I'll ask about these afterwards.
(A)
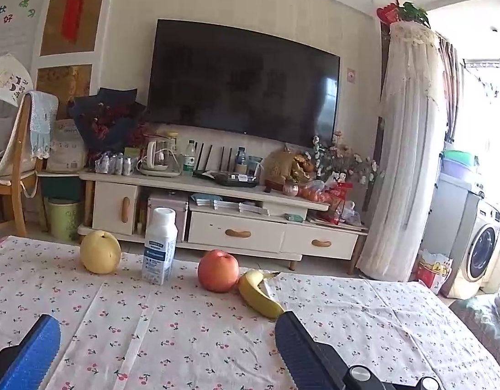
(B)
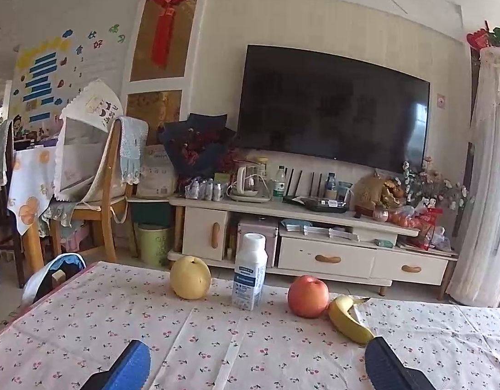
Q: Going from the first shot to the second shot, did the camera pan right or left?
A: left
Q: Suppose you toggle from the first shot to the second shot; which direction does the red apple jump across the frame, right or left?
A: right
